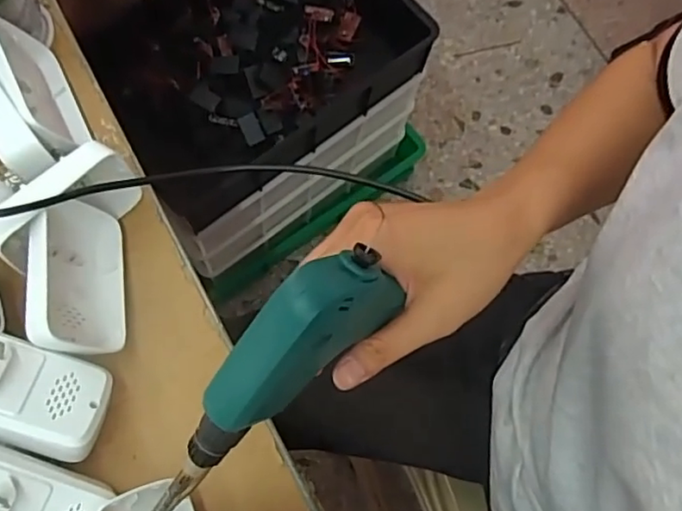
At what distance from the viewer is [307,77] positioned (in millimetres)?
969

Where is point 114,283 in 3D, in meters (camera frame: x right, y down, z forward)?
(-0.152, 0.019, 0.377)

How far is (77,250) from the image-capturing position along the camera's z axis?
0.374 metres

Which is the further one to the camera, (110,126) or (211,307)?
(110,126)

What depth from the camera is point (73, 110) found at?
1.384ft

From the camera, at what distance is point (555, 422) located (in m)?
0.362

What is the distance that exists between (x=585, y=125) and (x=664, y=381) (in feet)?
0.583

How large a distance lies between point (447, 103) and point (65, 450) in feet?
3.851

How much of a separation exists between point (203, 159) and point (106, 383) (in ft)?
2.070

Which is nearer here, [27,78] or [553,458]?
[553,458]

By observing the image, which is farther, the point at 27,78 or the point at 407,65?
the point at 407,65

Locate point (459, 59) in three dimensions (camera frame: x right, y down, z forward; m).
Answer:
(0.246, -0.414, 1.391)

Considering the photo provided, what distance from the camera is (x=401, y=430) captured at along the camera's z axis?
1.817 feet

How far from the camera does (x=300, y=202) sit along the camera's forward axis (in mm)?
1079

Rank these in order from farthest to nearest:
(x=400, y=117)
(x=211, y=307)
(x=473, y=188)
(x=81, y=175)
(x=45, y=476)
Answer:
(x=473, y=188)
(x=400, y=117)
(x=211, y=307)
(x=81, y=175)
(x=45, y=476)

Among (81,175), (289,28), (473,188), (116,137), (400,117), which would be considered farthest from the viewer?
(473,188)

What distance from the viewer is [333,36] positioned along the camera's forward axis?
3.342 ft

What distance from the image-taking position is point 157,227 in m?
0.404

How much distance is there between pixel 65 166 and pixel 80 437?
0.538ft

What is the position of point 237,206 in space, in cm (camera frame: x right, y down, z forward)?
(-16.7, -7.2, 92.7)

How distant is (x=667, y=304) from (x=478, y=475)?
0.354 m

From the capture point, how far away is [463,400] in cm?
53.5

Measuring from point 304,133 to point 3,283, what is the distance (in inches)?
24.12
